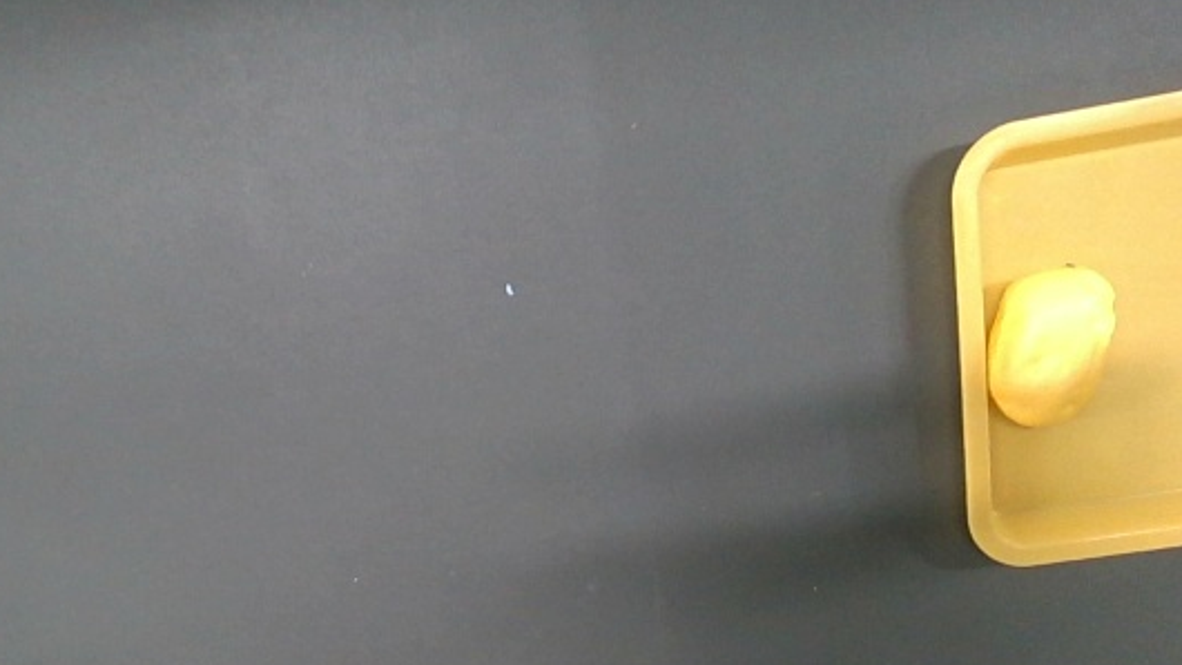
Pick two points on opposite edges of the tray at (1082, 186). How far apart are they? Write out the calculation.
Physical size ~ 25.5 cm
Edge pixels: (1068, 112), (1068, 559)
Size in the image = 559 - 112 = 447 px
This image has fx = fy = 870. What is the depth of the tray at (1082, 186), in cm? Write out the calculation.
Distance = focal length * physical size / size in the image = 870 * 25.5 / 447 = 49.6 cm
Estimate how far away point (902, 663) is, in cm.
56.4
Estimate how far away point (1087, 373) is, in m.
0.469
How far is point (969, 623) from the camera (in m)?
0.556
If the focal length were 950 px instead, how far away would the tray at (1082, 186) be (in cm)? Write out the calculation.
Distance = focal length * physical size / size in the image = 950 * 25.5 / 447 = 54.2 cm
